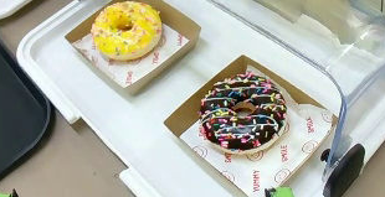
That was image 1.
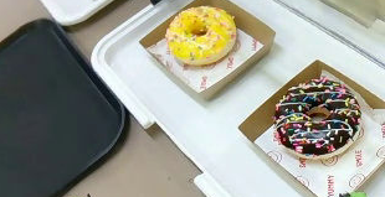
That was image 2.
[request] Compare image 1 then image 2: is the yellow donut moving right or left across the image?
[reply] Right.
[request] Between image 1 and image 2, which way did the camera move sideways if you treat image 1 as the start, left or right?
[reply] Left.
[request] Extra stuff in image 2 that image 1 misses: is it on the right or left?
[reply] Left.
